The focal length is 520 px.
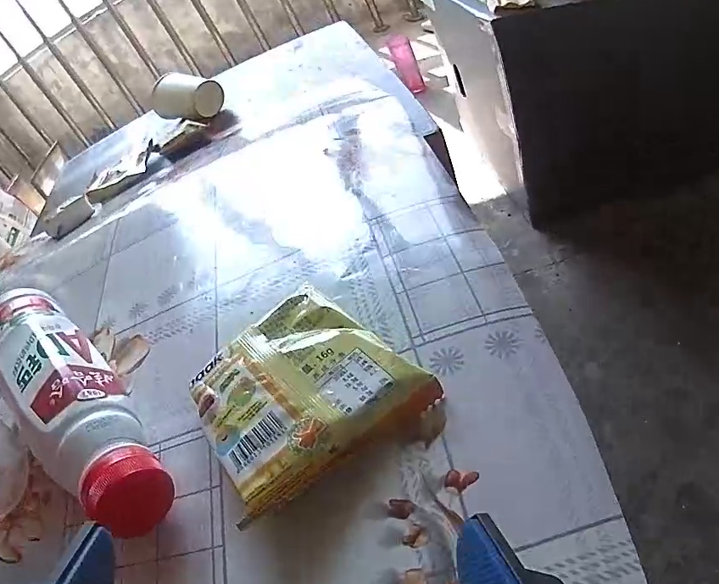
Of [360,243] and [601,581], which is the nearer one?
[601,581]

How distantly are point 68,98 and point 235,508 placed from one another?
7.494 feet

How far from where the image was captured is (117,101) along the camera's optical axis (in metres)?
1.975

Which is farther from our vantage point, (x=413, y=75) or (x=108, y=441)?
(x=413, y=75)

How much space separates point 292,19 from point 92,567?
6.990 ft

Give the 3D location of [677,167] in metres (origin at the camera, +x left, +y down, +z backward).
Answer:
(-0.625, -0.271, -0.870)

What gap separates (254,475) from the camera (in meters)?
0.187

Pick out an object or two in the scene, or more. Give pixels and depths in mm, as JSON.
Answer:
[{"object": "yellow-green snack packet", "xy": [309, 397], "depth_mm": 204}, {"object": "white plastic bottle", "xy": [64, 399], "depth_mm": 206}]

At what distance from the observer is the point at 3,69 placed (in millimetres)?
1714

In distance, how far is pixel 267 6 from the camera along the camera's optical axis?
1819 millimetres

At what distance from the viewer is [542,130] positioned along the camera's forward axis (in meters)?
0.793

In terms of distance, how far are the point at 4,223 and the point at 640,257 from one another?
161.4 centimetres

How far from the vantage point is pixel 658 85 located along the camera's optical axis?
0.743 metres

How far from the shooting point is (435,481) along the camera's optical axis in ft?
0.610

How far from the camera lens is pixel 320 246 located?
0.998 feet

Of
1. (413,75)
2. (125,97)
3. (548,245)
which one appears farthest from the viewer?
(125,97)

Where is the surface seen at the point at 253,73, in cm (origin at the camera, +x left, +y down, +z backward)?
(14.1, -32.4, -70.6)

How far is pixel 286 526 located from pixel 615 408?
2.023ft
